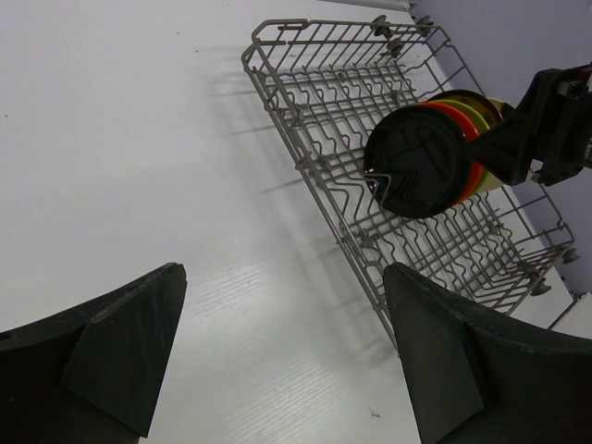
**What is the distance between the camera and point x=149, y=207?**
The depth is 368 millimetres.

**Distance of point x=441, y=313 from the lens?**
92 millimetres.

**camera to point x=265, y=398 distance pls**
355 millimetres from the camera.

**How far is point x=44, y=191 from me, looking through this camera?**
I'd say 327 millimetres.

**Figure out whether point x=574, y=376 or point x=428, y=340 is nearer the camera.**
Point x=574, y=376 is nearer the lens.

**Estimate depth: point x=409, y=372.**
Point x=409, y=372 sits about 120 millimetres away.

